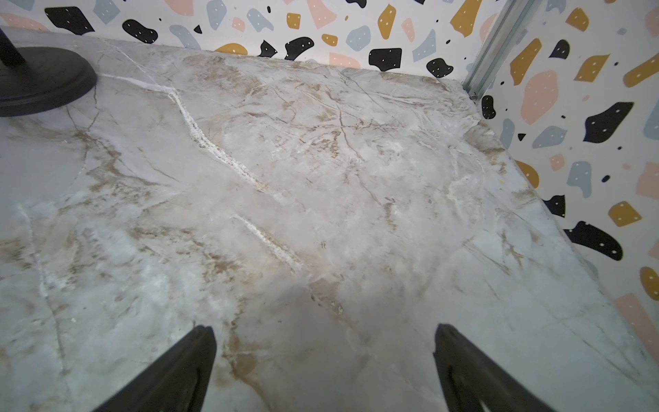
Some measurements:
- Tell me the distance between the camera and the black round stand located at x=60, y=75. (in inches) Number only.
= 9.6
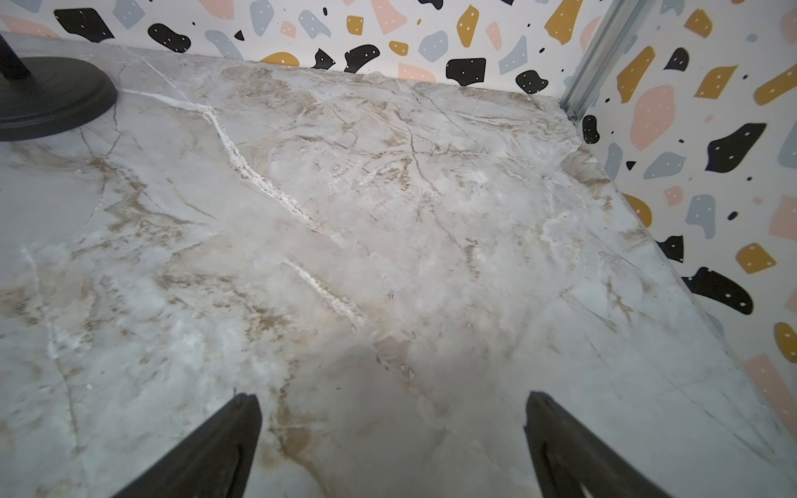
- Tell me the distance between the camera and the black round stand located at x=79, y=96. (in inches) Number only.
= 9.6
